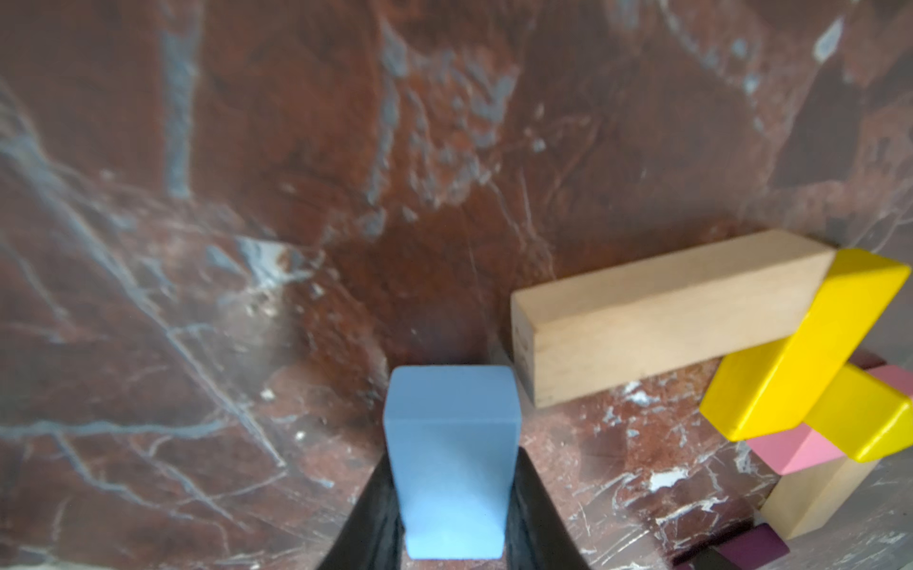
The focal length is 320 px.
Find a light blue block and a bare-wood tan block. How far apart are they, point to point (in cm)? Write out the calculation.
Light blue block: at (451, 410), depth: about 6.8 cm
Bare-wood tan block: at (616, 325), depth: about 7.0 cm
Gap across the image: about 4.0 cm
Depth gap = 7.0 - 6.8 = 0.2 cm
Distance = sqrt(gap across the image^2 + depth gap^2) = sqrt(4.0^2 + 0.2^2) = 4.0 cm
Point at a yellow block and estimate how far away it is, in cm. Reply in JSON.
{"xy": [768, 384], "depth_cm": 9.6}
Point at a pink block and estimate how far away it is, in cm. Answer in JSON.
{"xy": [794, 450], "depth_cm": 12.1}
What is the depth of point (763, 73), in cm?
6.6
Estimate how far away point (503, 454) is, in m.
0.07
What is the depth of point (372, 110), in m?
0.06
